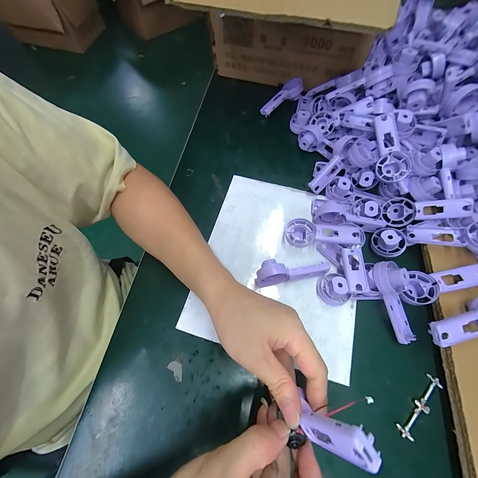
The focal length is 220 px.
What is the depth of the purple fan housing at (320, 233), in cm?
29.7
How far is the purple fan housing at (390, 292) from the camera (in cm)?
25.7
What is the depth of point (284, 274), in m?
0.271
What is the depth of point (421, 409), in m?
0.231
